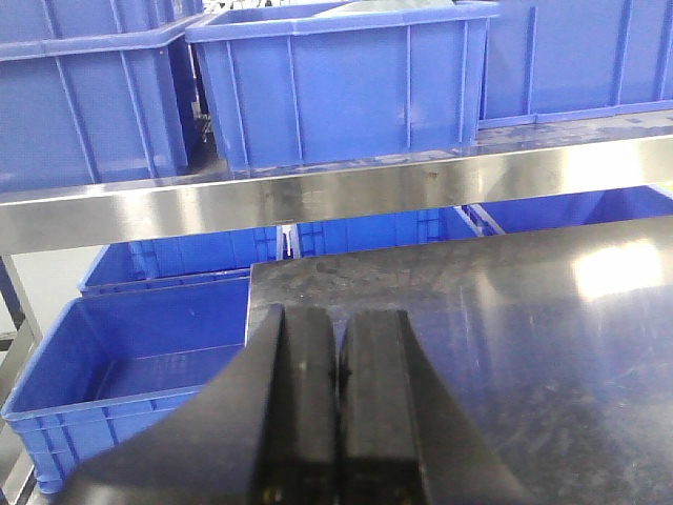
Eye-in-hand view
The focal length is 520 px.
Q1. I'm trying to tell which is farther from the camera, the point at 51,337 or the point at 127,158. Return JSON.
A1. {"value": "point at 51,337"}

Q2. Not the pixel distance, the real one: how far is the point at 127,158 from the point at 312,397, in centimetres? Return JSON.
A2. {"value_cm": 56.8}

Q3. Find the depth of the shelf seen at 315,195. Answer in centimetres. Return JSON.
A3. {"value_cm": 58.3}

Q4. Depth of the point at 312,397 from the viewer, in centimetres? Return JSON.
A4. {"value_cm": 8.9}

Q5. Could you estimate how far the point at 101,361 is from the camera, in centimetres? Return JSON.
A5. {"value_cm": 113.7}

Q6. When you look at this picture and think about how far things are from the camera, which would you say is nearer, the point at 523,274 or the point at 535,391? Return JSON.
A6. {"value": "point at 535,391"}

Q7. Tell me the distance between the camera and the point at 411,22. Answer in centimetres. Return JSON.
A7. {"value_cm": 57.5}

